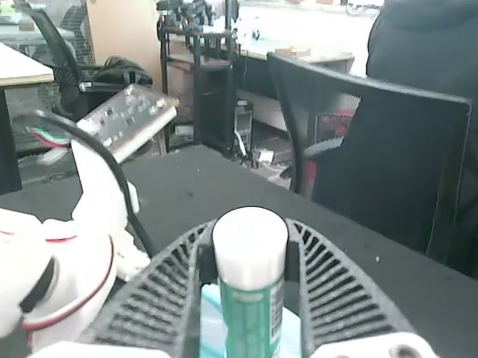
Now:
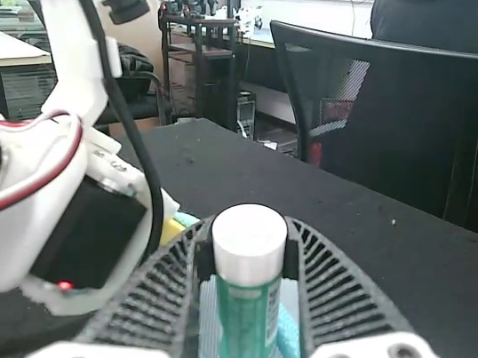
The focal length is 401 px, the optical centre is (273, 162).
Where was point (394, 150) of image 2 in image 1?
[382, 178]
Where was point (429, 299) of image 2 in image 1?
hidden
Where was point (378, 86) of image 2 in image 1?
[368, 119]
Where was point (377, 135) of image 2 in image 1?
[367, 164]
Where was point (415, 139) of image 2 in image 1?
[402, 169]
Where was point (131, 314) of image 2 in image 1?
on the gripper
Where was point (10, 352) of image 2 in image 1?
out of view
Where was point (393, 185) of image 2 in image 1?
[382, 210]
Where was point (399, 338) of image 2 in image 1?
on the gripper
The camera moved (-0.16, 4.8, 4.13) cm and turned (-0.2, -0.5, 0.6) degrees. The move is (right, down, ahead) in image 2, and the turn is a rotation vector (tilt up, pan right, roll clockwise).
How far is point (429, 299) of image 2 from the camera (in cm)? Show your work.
In image 1: hidden, so can't triangulate
Depth by eye ≈ 34.4 cm
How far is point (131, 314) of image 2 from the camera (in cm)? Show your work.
In image 1: it moves with the camera, so can't triangulate
Depth by eye ≈ 8.9 cm
